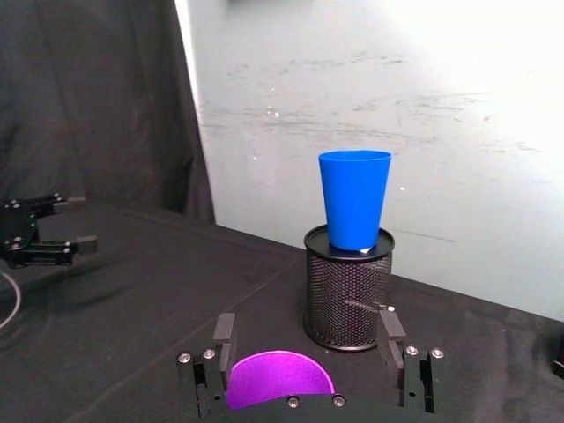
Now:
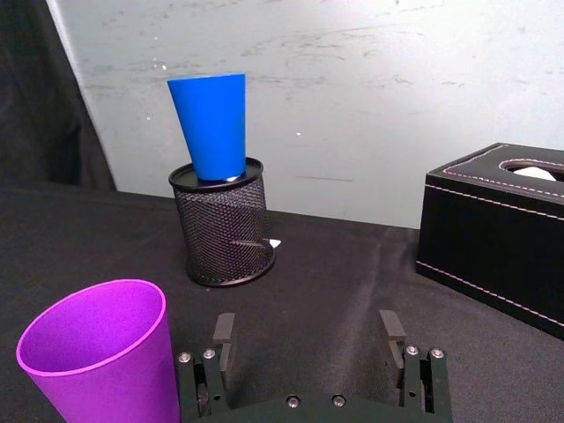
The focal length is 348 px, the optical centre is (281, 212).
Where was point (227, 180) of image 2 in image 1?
[360, 251]
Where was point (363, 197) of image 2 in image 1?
[467, 261]
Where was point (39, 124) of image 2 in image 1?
[163, 156]
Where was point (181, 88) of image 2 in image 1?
[330, 166]
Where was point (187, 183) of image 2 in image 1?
[321, 249]
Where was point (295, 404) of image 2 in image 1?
on the gripper
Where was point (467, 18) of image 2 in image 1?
out of view
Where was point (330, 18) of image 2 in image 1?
[450, 82]
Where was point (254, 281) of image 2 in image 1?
[371, 351]
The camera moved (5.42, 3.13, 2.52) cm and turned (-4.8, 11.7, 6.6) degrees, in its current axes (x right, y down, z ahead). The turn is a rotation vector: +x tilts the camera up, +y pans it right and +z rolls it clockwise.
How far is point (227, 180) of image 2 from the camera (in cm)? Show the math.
Same point in image 1: (360, 251)
Lens distortion: small
Without the rotation = (360, 251) rotated by (4.8, -11.7, -6.6) degrees = (290, 216)
Disparity in x = 290 - 227 = 63 px
Pixels from centre = 290 - 281 = 9 px
Depth = (focal length * move right - pixels from centre * move ahead) / disparity = (348 * 5.42 - 9 * 2.52) / 63 = (1886.16 - 22.68) / 63 = 1863.48 / 63 = 29.6 cm
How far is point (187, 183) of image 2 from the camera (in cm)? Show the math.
Same point in image 1: (321, 249)
Lens distortion: small
Without the rotation = (321, 249) rotated by (4.8, -11.7, -6.6) degrees = (252, 219)
Disparity in x = 252 - 187 = 65 px
Pixels from centre = 252 - 281 = -29 px
Depth = (focal length * move right - pixels from centre * move ahead) / disparity = (348 * 5.42 - (-29) * 2.52) / 65 = (1886.16 - (-73.08)) / 65 = 1959.24 / 65 = 30.1 cm
